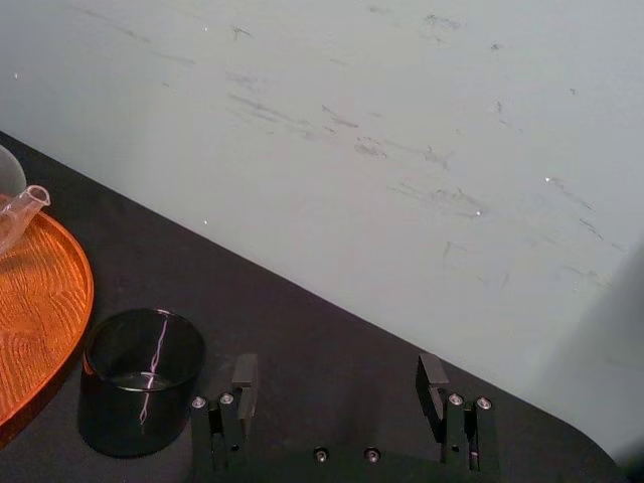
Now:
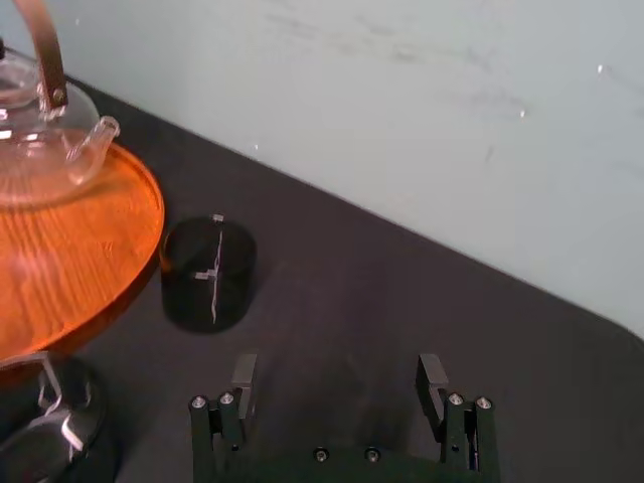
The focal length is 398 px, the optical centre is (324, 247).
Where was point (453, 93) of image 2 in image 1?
[412, 187]
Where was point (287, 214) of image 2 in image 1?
[236, 300]
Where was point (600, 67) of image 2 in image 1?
[547, 179]
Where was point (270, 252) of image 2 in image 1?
[215, 345]
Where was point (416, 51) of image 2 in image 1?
[377, 146]
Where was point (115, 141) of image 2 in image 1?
[43, 210]
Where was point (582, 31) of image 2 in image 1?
[530, 145]
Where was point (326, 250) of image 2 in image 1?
[278, 342]
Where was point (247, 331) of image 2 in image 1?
[184, 450]
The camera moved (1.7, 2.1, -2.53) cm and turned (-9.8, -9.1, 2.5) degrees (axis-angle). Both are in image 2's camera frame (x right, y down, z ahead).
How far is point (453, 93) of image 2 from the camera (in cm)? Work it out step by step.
Same point in image 1: (412, 187)
Lens distortion: small
Corrected for the turn = (412, 187) rotated by (9.8, 9.1, -2.5) degrees = (482, 104)
Disparity in x = 482 − 453 = 29 px
Pixels from centre = 482 − 324 = 158 px
Depth = (focal length × move right − pixels from centre × move ahead) ÷ disparity = (398 × 1.7 − 158 × (-2.53)) ÷ 29 = (676.6 − (-399.74)) ÷ 29 = 1076.34 ÷ 29 = 37.1 cm
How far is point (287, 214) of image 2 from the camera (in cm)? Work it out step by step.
Same point in image 1: (236, 300)
Lens distortion: small
Corrected for the turn = (236, 300) rotated by (9.8, 9.1, -2.5) degrees = (302, 233)
Disparity in y = 233 − 214 = 19 px
Pixels from centre = 233 − 247 = -14 px
Depth = (focal length × move down − pixels from centre × move ahead) ÷ disparity = (398 × 2.1 − (-14) × (-2.53)) ÷ 19 = (835.8 − 35.42) ÷ 19 = 800.38 ÷ 19 = 42.1 cm
